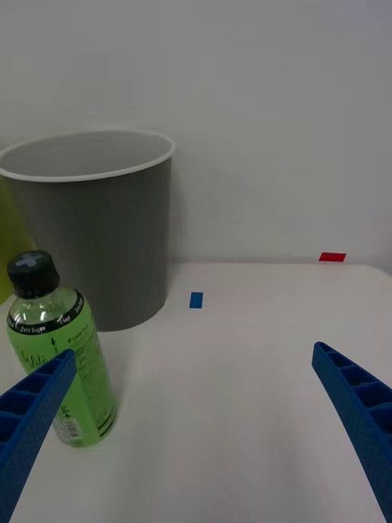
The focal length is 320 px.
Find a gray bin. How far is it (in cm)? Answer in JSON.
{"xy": [104, 215], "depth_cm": 33.5}
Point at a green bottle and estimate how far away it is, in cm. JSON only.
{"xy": [41, 320], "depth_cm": 23.0}
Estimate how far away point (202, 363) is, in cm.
40.4
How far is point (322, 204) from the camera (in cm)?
52.4
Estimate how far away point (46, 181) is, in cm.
30.2
